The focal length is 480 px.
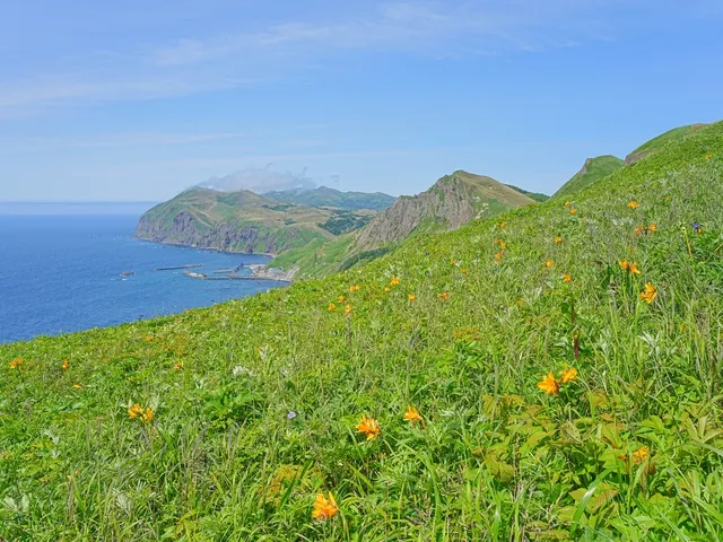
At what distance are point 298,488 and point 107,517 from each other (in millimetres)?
1330

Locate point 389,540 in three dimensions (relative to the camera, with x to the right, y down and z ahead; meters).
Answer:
(0.17, 1.68, 2.98)

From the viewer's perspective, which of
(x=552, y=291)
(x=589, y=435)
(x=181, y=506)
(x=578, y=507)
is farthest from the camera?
(x=552, y=291)

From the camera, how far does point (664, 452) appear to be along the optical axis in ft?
9.20

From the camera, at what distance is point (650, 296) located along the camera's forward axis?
4.70 meters

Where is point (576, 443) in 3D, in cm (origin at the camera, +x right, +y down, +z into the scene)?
(132, 105, 292)

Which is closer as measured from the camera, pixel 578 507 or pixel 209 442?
pixel 578 507

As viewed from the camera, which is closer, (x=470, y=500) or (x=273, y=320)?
(x=470, y=500)

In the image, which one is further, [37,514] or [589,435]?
[37,514]

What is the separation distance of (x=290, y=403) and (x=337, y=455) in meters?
1.16

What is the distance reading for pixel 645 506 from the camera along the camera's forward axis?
2.52 metres

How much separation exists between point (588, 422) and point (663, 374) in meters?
0.89

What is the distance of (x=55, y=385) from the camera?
10.4 metres

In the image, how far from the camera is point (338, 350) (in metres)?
6.46

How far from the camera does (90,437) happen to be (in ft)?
15.6

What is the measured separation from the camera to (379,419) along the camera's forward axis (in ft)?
13.7

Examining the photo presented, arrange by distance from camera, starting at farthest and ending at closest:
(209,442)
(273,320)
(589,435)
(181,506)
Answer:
(273,320)
(209,442)
(181,506)
(589,435)

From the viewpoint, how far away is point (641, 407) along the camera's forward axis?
3408 millimetres

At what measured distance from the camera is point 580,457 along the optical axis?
2.97 m

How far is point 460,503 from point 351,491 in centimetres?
101

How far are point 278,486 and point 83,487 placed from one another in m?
1.64

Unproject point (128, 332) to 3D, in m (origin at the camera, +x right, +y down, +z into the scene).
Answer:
(-7.51, 1.98, 15.40)

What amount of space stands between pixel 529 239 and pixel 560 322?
701 centimetres
